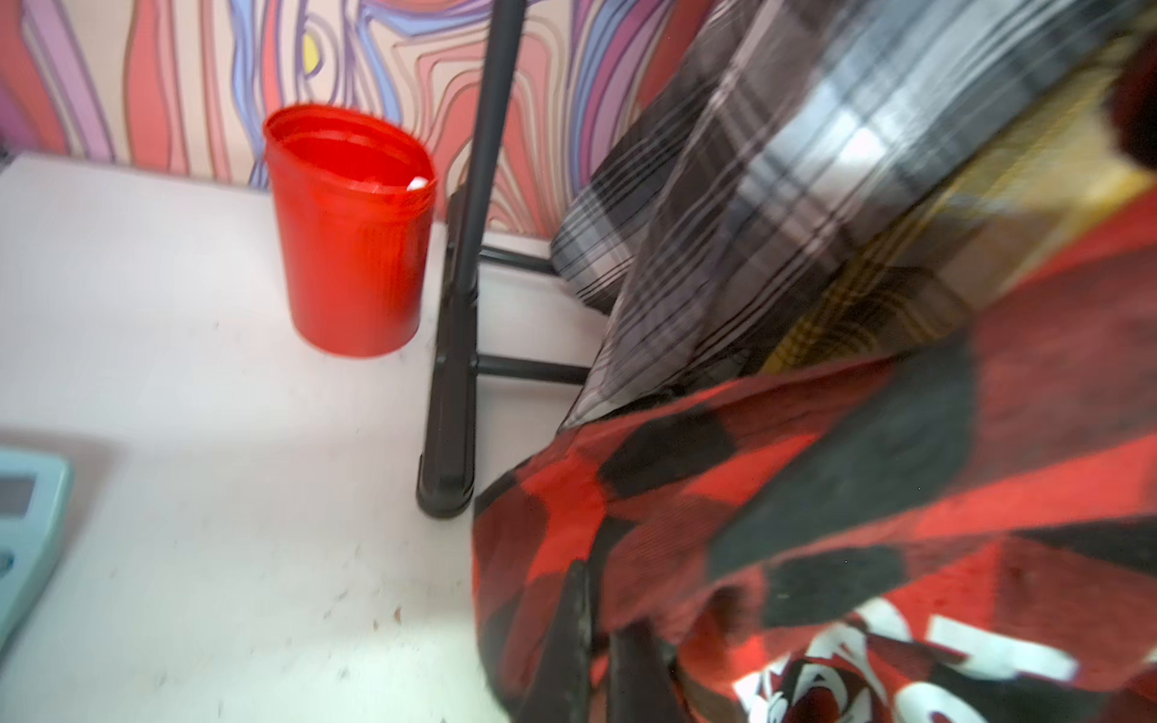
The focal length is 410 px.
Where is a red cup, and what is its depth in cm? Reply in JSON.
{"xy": [343, 161], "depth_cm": 32.7}
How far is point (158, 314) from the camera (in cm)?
31.4
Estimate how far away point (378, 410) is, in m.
0.33
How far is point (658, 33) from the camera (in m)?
0.48
